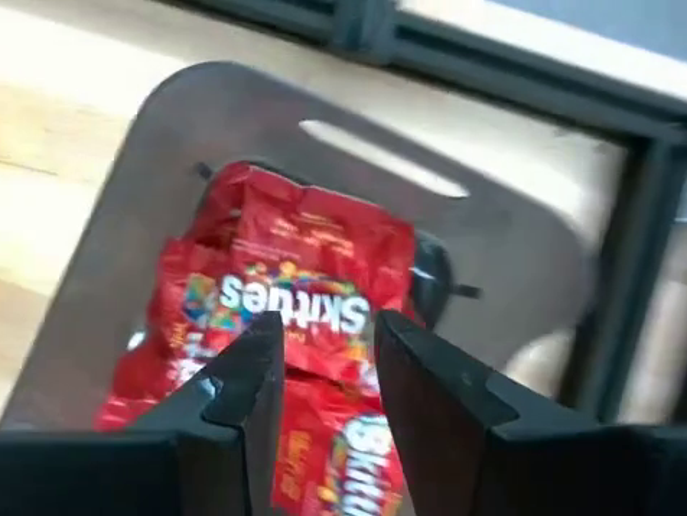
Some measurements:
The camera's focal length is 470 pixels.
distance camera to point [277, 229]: 7.2 in
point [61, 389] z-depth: 7.7 in
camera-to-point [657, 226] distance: 8.4 in
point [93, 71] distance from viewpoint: 7.9 in
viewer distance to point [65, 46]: 7.8 in
